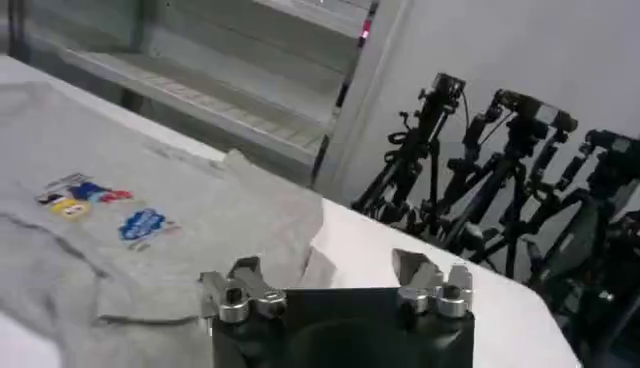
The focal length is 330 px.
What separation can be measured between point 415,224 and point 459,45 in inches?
28.48

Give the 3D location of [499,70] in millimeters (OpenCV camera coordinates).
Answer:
(674, -460, 1262)

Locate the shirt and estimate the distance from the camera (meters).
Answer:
(121, 221), 0.350 meters

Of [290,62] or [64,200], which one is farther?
[290,62]

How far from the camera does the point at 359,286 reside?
0.398 metres

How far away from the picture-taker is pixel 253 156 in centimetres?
137.0

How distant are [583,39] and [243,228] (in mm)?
1419

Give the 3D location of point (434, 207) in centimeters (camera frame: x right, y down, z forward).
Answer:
(34.6, 5.4, 103.7)

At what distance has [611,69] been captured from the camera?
1196 millimetres

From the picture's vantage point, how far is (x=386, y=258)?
46.7 centimetres

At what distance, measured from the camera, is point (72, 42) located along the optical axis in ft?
3.568

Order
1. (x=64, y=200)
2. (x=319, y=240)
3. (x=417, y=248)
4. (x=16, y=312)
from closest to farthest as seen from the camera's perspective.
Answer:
1. (x=16, y=312)
2. (x=64, y=200)
3. (x=319, y=240)
4. (x=417, y=248)

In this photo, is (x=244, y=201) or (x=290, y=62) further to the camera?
(x=290, y=62)

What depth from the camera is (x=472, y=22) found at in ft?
4.015

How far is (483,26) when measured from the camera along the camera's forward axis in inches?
48.15

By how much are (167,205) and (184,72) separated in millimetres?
1069

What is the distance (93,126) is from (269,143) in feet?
1.632

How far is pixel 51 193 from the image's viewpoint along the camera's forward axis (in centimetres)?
35.2
